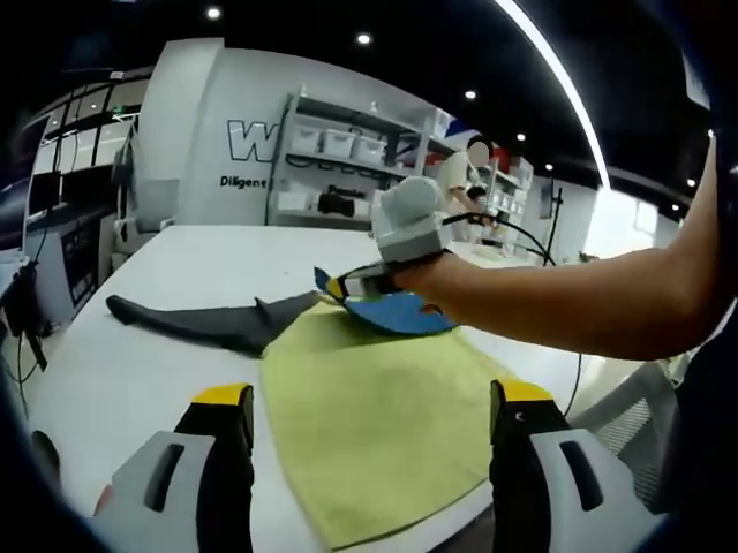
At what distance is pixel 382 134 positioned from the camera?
277.4 centimetres

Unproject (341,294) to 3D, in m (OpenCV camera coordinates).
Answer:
(-0.042, 0.023, 0.310)

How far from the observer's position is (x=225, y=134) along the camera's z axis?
6.136 ft

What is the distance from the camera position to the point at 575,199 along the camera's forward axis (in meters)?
3.925

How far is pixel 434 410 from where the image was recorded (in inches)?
9.95

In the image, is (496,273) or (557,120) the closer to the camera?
(496,273)

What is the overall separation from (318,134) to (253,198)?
997mm

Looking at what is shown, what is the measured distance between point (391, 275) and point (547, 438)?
0.218 m

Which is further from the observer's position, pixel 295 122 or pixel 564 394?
pixel 295 122

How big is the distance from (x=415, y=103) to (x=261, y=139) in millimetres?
2144

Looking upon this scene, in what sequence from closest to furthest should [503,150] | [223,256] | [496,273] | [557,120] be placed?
1. [496,273]
2. [223,256]
3. [557,120]
4. [503,150]

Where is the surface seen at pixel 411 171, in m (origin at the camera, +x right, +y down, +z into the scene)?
(0.443, -1.278, 2.767)

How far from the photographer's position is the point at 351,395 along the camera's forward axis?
0.257 meters

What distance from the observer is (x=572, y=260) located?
2730mm

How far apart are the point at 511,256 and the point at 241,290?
5.941ft

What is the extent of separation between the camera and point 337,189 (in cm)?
277.6

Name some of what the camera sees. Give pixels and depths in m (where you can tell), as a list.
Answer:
- yellow-green template [375,426]: 0.220 m
- dark sleeve [196,320]: 0.300 m
- white table [137,346]
- garment [398,313]: 0.469 m

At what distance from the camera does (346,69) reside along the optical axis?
2.168m
